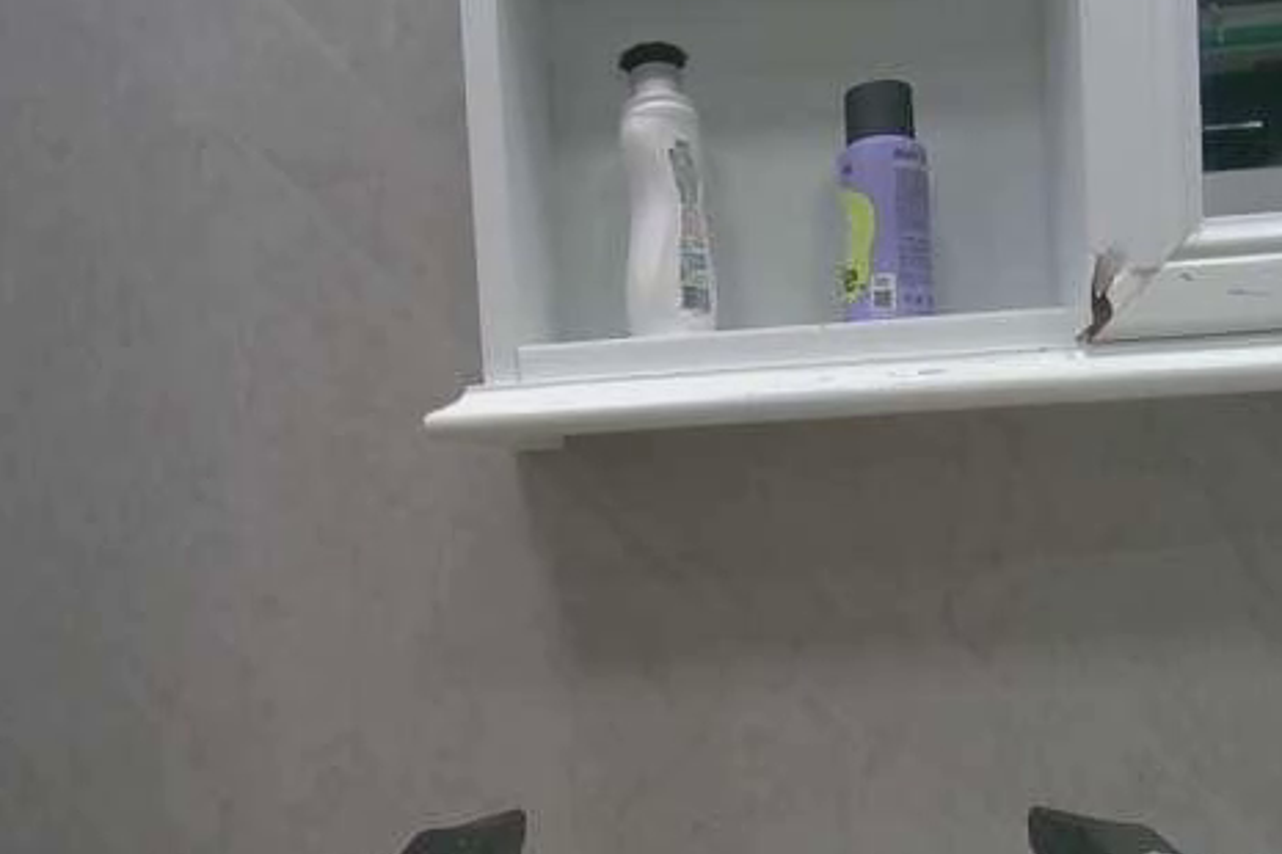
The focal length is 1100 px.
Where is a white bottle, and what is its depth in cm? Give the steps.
Position in the image: (668, 194)
Endpoints: (662, 42), (672, 331)
Apparent size = √((672 − 662)² + (331 − 42)²) = 289 px
Real size ≈ 11.2 cm
Depth = focal length × real size / apparent size = 1100 × 11.2 / 289 = 42.6 cm
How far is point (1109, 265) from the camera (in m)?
0.352
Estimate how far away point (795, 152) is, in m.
0.436
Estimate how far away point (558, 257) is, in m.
0.443
